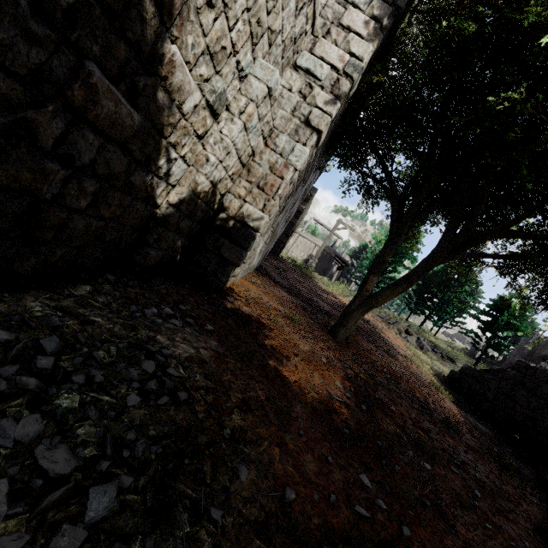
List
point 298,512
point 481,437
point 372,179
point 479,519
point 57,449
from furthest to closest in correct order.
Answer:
1. point 372,179
2. point 481,437
3. point 479,519
4. point 298,512
5. point 57,449

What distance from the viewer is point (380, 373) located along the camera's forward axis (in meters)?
6.66

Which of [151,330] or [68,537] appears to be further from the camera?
[151,330]

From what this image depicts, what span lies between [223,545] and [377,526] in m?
1.59

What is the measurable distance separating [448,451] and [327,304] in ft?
22.7

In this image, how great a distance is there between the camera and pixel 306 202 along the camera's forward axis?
54.0 ft

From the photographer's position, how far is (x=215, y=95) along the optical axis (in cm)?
384

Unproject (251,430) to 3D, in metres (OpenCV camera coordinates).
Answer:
(-0.22, 1.55, 2.71)

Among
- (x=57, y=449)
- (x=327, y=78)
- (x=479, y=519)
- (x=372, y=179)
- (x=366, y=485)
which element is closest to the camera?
(x=57, y=449)

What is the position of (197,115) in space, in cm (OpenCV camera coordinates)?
(-106, -220, 380)

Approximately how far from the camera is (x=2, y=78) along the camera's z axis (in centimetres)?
180

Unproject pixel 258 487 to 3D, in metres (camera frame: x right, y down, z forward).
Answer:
(-0.13, 1.71, 2.19)

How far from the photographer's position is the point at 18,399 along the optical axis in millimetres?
1781

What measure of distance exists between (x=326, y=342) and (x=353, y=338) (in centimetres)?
257

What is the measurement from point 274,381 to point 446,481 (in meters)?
2.91

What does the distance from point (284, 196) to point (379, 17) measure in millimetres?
4058

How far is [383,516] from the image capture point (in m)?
2.61

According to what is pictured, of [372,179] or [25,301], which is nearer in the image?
[25,301]

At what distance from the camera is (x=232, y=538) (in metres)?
1.74

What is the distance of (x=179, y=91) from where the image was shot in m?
3.22

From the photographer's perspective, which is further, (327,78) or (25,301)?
(327,78)

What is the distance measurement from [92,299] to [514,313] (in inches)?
1100

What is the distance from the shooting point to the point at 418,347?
16109 millimetres
